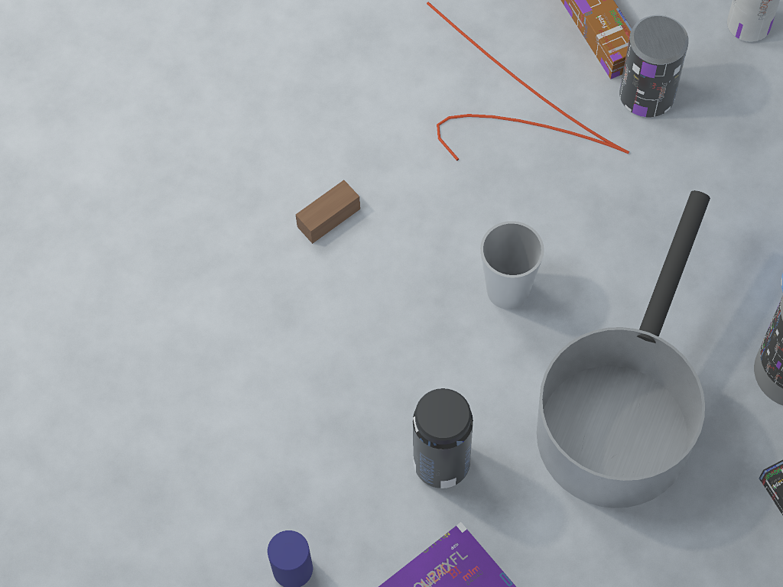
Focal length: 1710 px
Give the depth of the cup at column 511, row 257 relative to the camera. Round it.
Around 1.9m

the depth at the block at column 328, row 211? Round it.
Around 1.9m

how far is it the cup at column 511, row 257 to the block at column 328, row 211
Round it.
Around 0.2m

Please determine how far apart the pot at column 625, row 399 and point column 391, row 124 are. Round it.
Around 0.4m

